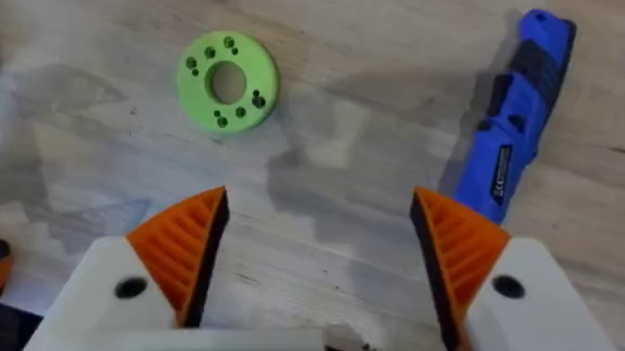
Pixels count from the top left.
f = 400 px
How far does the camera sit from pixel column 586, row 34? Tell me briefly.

Roughly 350 mm.

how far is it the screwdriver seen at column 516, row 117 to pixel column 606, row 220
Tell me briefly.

Estimated: 151 mm.

